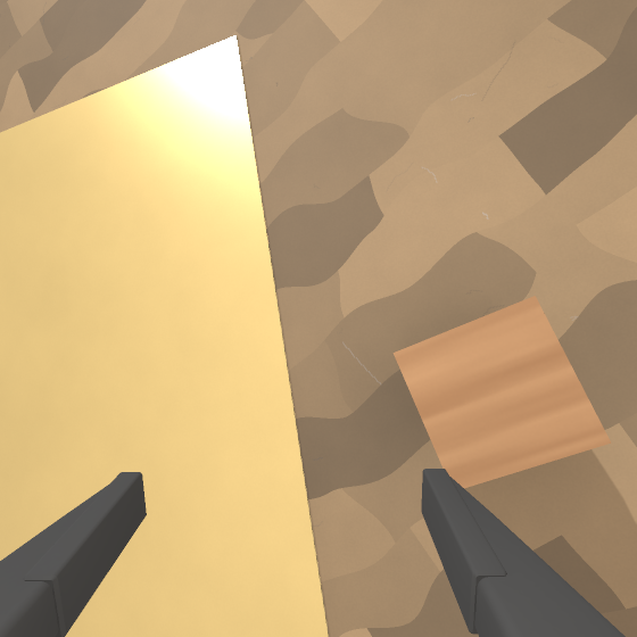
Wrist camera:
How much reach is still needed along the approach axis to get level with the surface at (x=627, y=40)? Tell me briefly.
Something like 2.7 inches.
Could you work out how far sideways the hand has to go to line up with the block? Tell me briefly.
From here, 2.3 inches right.
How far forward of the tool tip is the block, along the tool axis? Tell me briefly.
0.5 inches from the fingertips.
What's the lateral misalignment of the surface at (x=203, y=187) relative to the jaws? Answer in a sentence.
I'd say 1.9 inches left.
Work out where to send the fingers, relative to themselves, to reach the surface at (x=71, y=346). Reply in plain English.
4.7 inches left, 0.5 inches up and 4.0 inches forward, relative to the hand.
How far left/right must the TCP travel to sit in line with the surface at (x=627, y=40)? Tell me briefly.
Looks like 4.8 inches right.
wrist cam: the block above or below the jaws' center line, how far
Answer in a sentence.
Jog 0.8 inches up.
